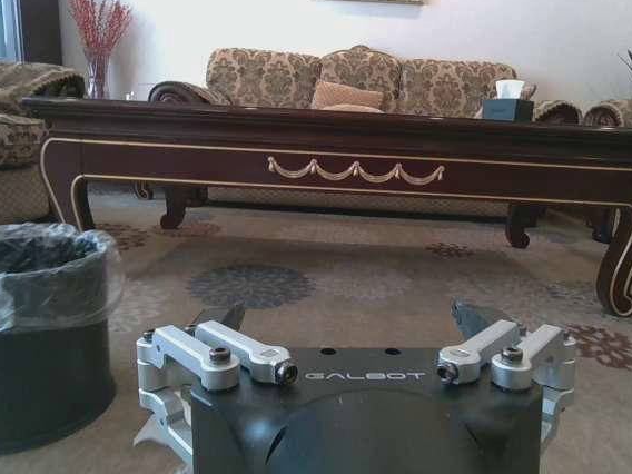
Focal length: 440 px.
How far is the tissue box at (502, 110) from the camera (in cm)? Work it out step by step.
True size ≈ 15.2 cm
Opposite edges: (483, 110), (532, 110)
Apparent size = 532 - 483 = 49 px
Depth = focal length · true size / apparent size = 440 · 15.2 / 49 = 136.5 cm
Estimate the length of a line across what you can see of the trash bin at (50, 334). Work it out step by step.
True size ≈ 34.7 cm
Opposite edges: (50, 225), (50, 441)
Apparent size = 441 - 225 = 216 px
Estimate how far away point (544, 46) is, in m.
3.035
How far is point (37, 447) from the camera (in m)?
0.617
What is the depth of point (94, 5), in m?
2.895
